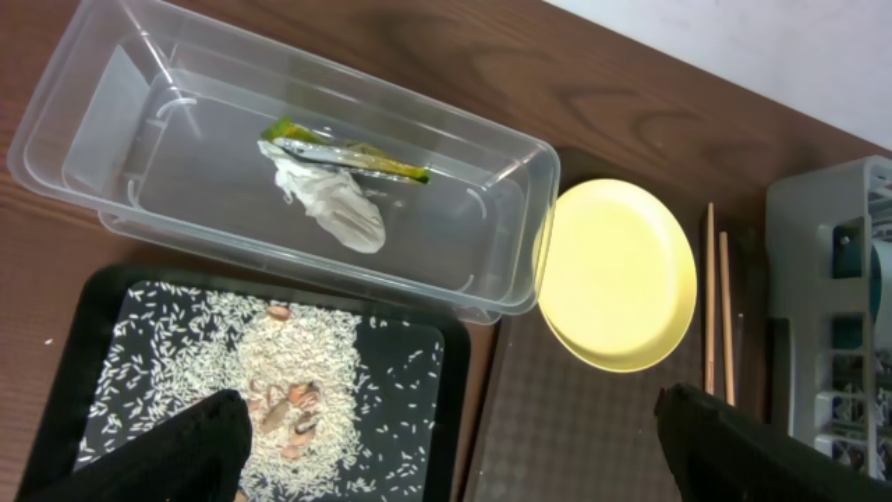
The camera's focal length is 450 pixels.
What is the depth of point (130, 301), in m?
0.33
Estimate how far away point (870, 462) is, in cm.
38.5
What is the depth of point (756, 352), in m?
0.49
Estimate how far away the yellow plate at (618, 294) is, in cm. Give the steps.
True size ≈ 18.5 cm
Edges: (604, 368), (638, 187)
Size in pixels = √((638 - 604)² + (368 - 187)²) = 184 px
Distance from the camera = focal length × true size / size in pixels = 450 × 18.5 / 184 = 45.2 cm
